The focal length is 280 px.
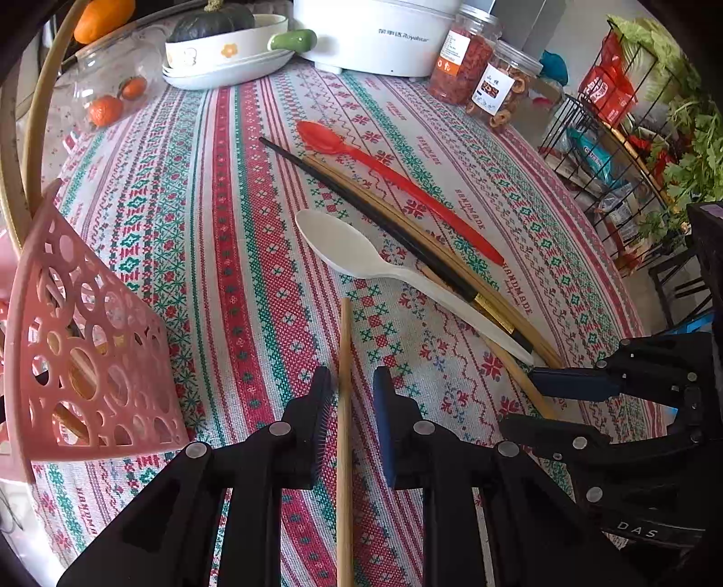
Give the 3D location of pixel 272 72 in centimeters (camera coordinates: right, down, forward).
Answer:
(-9.8, -28.3, 23.8)

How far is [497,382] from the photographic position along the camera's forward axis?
140mm

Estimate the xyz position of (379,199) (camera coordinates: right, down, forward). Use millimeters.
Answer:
(17, -70, 175)

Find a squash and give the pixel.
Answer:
(213, 24)

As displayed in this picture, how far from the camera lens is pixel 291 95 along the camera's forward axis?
0.226 meters

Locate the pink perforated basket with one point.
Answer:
[90,338]

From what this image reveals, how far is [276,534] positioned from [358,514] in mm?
76

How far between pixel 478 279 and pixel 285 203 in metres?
0.132

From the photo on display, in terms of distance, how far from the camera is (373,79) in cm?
27.2

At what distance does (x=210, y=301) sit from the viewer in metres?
0.134

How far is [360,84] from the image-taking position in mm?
259

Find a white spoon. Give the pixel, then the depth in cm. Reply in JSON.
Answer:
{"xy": [362, 257], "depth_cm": 15.0}

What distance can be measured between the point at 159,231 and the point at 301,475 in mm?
165

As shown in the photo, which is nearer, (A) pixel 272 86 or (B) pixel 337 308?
(B) pixel 337 308

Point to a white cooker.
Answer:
(375, 36)

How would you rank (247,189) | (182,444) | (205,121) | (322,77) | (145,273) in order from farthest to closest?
(322,77) > (205,121) > (247,189) > (145,273) > (182,444)

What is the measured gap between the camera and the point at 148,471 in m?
0.093

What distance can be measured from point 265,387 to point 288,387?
0.037 ft

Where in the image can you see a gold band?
(493, 313)

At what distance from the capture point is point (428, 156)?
0.703 feet

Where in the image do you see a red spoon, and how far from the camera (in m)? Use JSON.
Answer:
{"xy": [407, 184], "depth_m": 0.181}

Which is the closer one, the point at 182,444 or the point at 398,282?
the point at 182,444

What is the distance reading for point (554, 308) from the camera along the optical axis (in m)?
0.171
